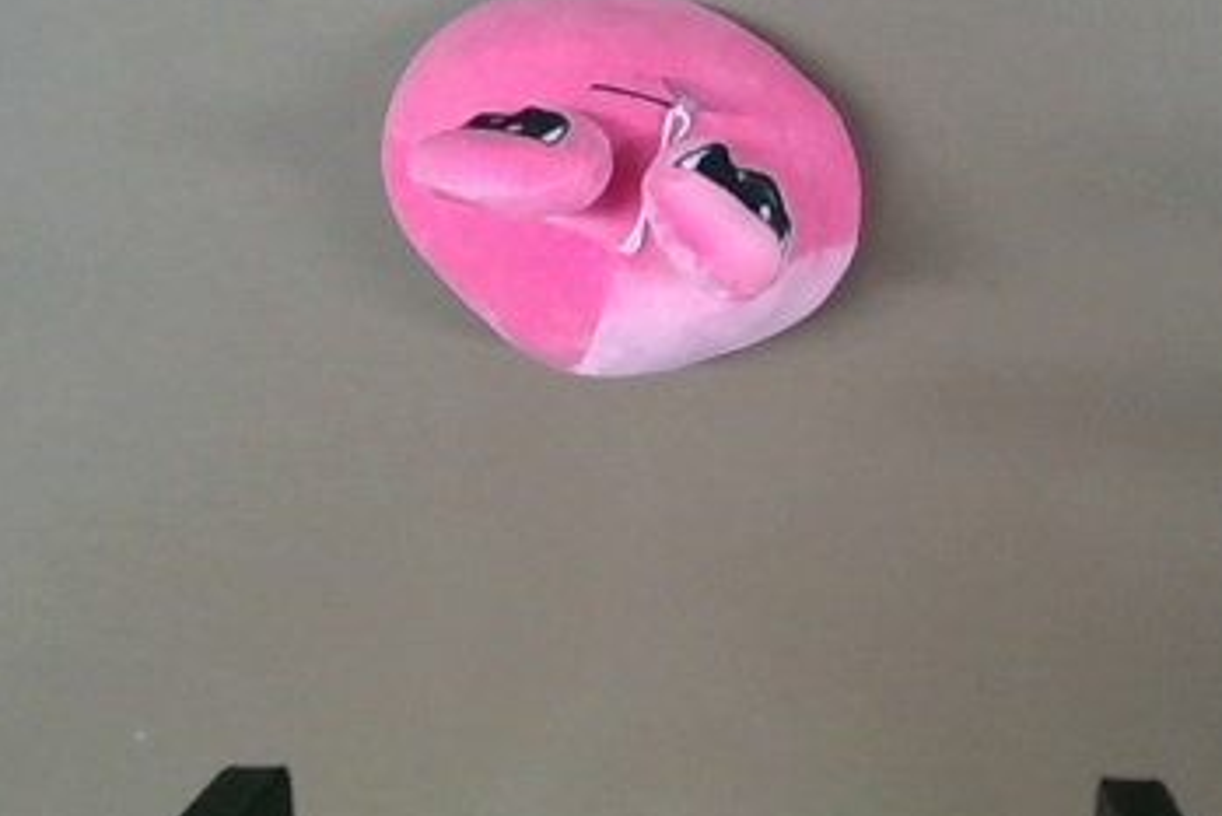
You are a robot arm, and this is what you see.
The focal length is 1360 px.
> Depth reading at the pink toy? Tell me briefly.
Looks like 45.2 cm.
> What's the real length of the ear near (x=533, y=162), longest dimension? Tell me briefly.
close to 6.4 cm
